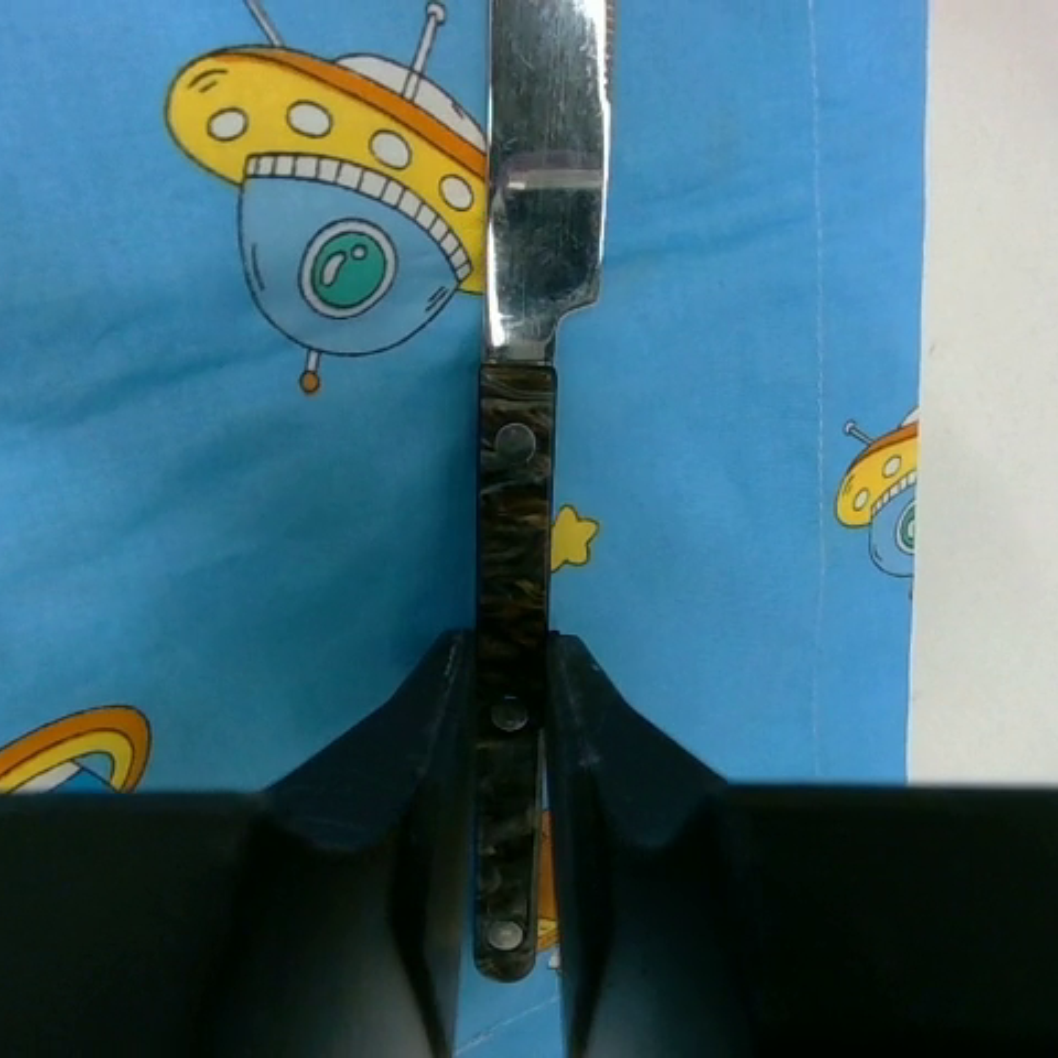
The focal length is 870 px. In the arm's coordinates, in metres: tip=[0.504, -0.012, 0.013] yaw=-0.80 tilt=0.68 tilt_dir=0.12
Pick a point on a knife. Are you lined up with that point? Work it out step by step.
Knife: at (552, 45)
Spot straight below the gripper: (508, 647)
Offset right in the image ~ 0.007 m
Offset up in the image ~ 0.092 m
Image right, in the arm's axes = (cos(yaw), sin(yaw)) = (cos(-0.80), sin(-0.80)) = (0.697, -0.717)
Image up, in the arm's axes = (-sin(yaw), cos(yaw)) = (0.717, 0.697)
Move = offset right * image right + offset up * image up = 0.007 * (0.697, -0.717) + 0.092 * (0.717, 0.697) = (0.071, 0.059) m
New position = tip + move = (0.504, -0.012) + (0.071, 0.059) = (0.575, 0.047) m
Length of the move = sqrt(0.071**2 + 0.059**2) = 0.092 m
Lined up (within 0.02 m)? 0.092 >= 0.02, so no
